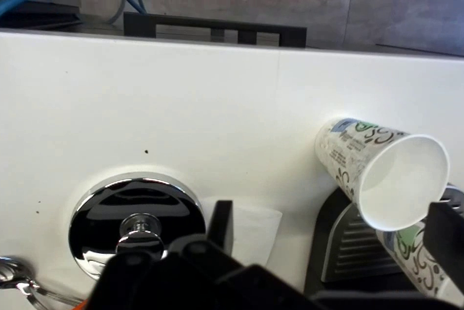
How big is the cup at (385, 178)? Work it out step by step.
Physical span ≈ 10.7 cm
Opposite edges: (323, 164), (443, 191)
Span in pixels = sqrt((443 - 323)^2 + (191 - 164)^2) = 123 px
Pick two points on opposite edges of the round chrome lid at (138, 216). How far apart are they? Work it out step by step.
Physical span ≈ 12.2 cm
Opposite edges: (68, 240), (195, 197)
Span in pixels = sqrt((195 - 68)^2 + (240 - 197)^2) = 134 px
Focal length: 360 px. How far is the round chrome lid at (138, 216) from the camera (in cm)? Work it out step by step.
Distance from the camera = focal length * physical span / span in pixels = 360 * 12.2 / 134 = 32.8 cm
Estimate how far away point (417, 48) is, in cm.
139.5
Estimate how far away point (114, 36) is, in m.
0.307
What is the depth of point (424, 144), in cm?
30.6
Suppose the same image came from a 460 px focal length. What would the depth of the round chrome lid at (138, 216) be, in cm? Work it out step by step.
Distance from the camera = focal length * physical span / span in pixels = 460 * 12.2 / 134 = 41.9 cm
